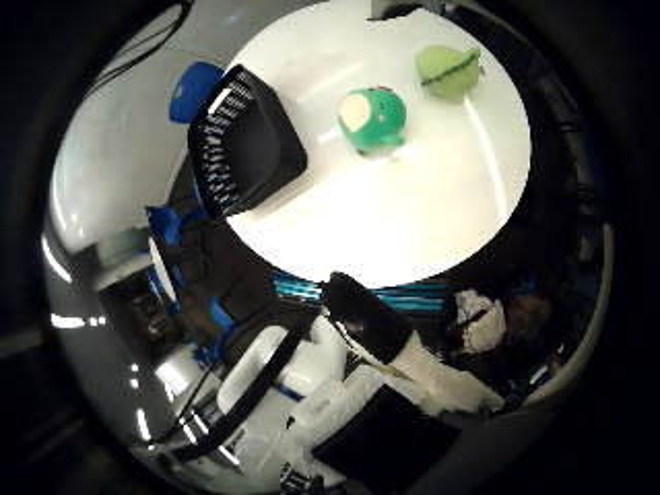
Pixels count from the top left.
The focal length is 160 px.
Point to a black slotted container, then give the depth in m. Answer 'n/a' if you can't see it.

column 244, row 141, 0.393 m

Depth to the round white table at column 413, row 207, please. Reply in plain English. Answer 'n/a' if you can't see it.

The distance between the lens and the round white table at column 413, row 207 is 0.300 m.

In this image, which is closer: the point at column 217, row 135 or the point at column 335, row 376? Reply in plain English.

Between the point at column 217, row 135 and the point at column 335, row 376, the one that comes first in depth is the point at column 335, row 376.

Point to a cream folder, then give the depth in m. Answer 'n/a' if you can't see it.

n/a

